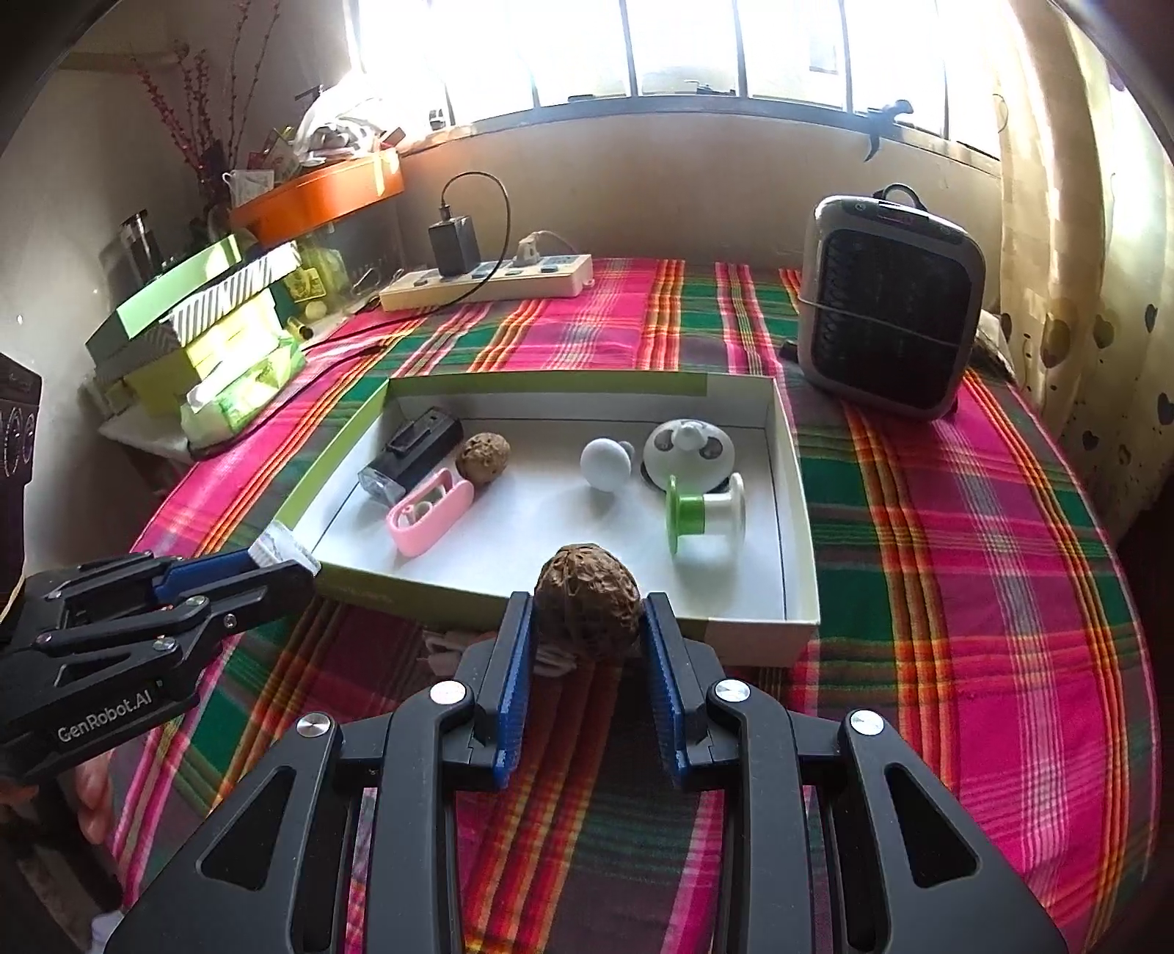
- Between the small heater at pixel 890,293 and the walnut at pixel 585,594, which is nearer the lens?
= walnut
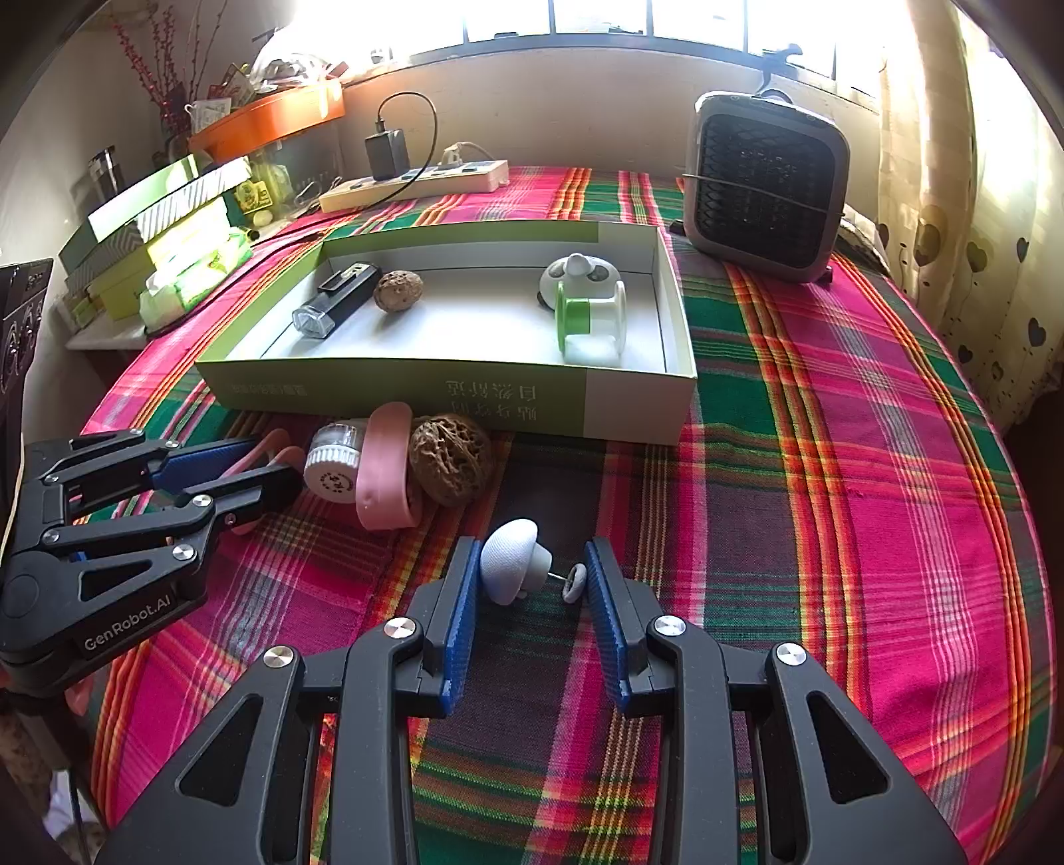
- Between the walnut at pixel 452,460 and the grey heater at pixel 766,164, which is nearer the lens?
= walnut
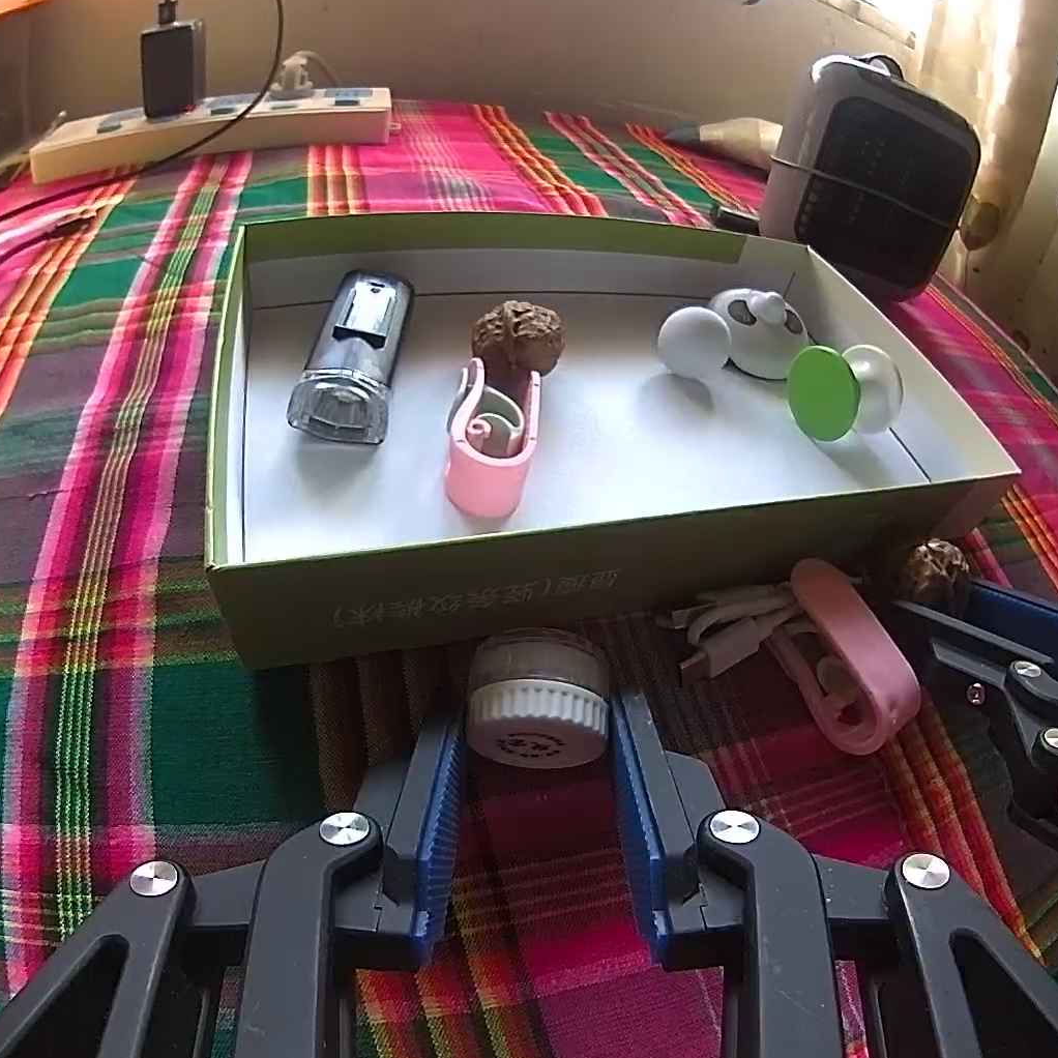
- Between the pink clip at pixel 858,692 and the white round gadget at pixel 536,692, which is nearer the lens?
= white round gadget
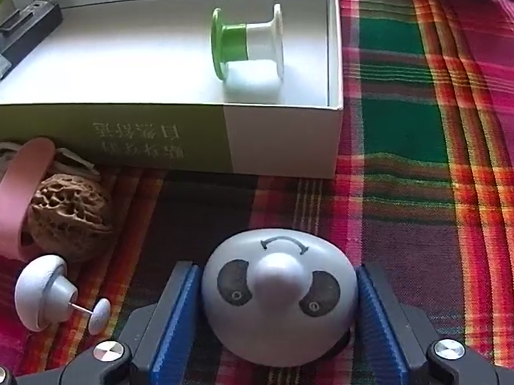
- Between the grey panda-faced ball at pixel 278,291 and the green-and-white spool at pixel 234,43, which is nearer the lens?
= grey panda-faced ball
